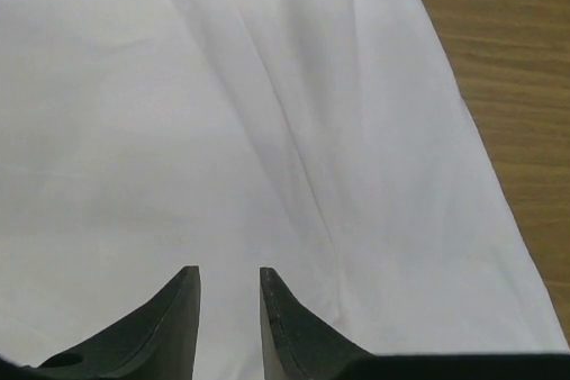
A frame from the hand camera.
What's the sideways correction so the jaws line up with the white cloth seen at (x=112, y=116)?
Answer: Left 0.050 m
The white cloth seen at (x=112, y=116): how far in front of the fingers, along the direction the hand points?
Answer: 0.073 m
